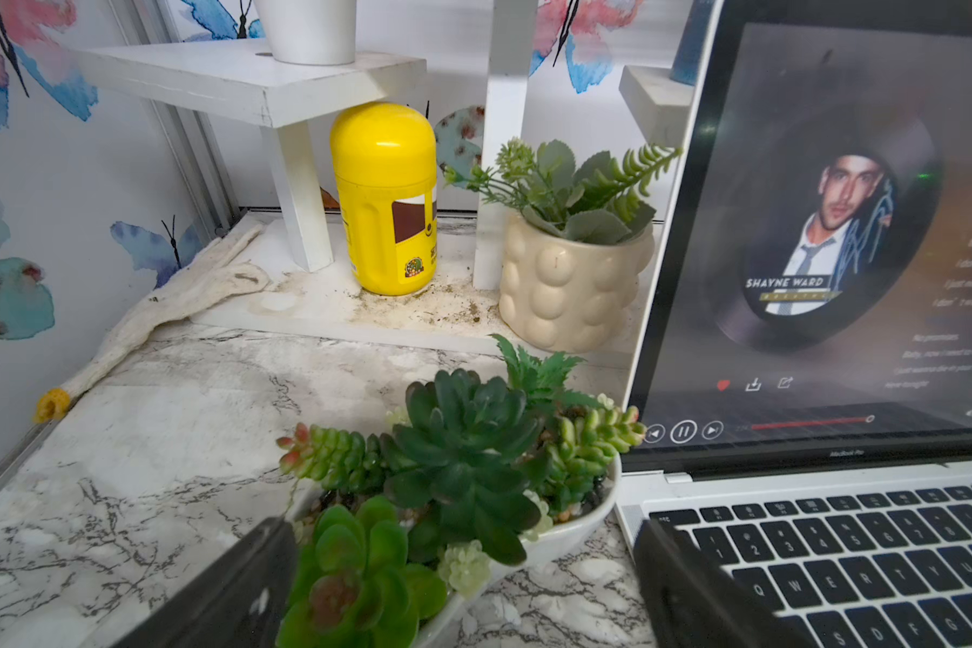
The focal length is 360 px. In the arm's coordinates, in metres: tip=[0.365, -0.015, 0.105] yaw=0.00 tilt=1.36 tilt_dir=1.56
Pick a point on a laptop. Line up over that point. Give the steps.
Laptop: pixel (802, 387)
Going straight down, the gripper lands at: (456, 600)
Error right in the picture ≈ 0.181 m
Error up in the picture ≈ 0.089 m
Picture right, in the arm's axes = (cos(yaw), sin(yaw)) = (cos(0.00), sin(0.00)) = (1.000, 0.000)
Picture up, in the arm's axes = (-sin(yaw), cos(yaw)) = (0.000, 1.000)
Move = error right · picture right + error up · picture up = 0.181 · (1.000, 0.000) + 0.089 · (0.000, 1.000) = (0.181, 0.089) m
Goal = tip + move = (0.365, -0.015) + (0.181, 0.089) = (0.546, 0.074) m
Length of the move = √(0.181² + 0.089²) = 0.202 m
Lined up before moving (within 0.02 m)? 0.202 ≥ 0.02, so no
